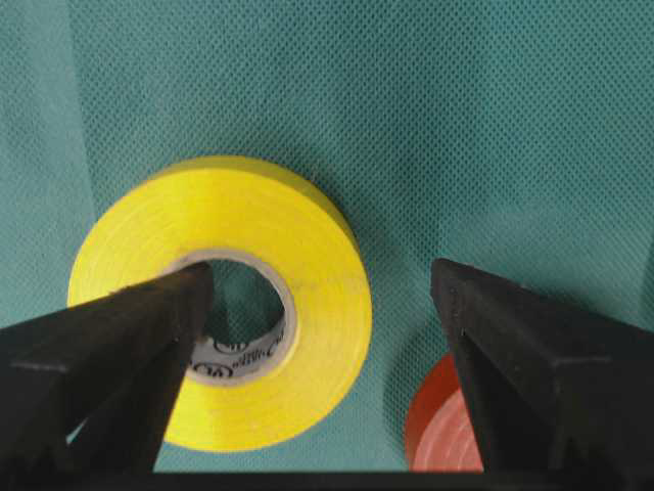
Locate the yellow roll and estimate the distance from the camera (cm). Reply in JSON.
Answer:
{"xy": [327, 307], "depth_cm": 16.6}

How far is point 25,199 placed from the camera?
17.2 cm

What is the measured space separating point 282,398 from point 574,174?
95 mm

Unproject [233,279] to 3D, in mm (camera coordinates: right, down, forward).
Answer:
(-25, 7, 179)

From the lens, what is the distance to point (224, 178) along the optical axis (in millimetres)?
156

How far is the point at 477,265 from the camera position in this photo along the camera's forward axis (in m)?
0.178

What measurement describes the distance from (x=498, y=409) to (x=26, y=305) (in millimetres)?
128

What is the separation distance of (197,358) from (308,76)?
0.258 ft

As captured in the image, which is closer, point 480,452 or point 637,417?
point 637,417

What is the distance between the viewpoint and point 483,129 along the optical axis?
0.168m

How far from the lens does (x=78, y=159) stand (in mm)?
169

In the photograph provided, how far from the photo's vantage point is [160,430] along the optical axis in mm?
132

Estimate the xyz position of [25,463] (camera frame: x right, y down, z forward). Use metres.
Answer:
(-0.036, 0.025, 0.080)

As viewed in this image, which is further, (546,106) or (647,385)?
(546,106)

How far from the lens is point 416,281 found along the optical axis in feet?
0.587

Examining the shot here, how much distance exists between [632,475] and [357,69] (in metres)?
0.115

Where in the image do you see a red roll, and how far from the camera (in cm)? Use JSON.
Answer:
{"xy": [438, 430], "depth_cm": 17.8}

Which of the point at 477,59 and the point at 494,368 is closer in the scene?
the point at 494,368

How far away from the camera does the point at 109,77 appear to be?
16.3 centimetres
